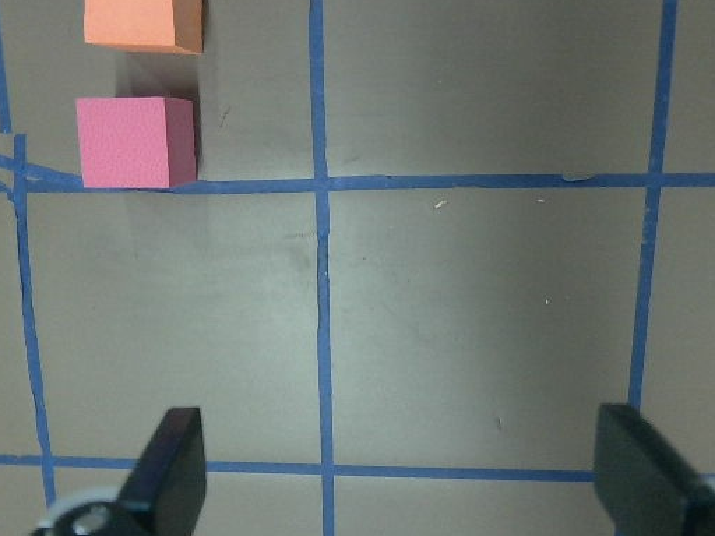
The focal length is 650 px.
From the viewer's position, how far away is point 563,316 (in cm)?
49.5

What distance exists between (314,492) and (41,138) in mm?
353

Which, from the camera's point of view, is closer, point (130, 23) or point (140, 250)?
point (130, 23)

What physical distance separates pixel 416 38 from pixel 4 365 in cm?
41.7

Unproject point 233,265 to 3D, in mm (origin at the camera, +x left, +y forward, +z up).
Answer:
(95, 502, 2)

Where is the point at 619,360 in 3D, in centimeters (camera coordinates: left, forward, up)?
(-20.0, 50.1, -7.1)

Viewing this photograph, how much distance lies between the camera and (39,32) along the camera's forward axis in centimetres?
46.8

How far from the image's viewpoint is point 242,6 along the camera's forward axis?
1.495 ft

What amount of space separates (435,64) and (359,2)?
6.8cm

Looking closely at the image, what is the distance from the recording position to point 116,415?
1.771 feet

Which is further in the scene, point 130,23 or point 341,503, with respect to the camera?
point 341,503

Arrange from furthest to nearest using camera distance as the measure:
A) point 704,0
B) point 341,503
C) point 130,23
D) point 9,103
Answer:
point 341,503 > point 9,103 > point 704,0 > point 130,23

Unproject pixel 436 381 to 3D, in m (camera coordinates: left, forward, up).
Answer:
(-0.062, 0.515, -0.089)

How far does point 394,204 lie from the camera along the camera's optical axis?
48.3 centimetres

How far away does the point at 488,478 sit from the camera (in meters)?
0.53

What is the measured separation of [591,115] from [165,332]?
0.36 m

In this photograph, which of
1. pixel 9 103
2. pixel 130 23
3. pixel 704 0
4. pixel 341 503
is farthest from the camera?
pixel 341 503

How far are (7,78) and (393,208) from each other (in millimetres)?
301

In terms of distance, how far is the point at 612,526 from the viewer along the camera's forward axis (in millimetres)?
535

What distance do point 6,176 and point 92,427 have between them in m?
0.21

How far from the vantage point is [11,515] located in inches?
22.47

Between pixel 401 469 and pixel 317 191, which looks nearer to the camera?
pixel 317 191

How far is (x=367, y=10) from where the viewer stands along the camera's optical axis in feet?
1.48
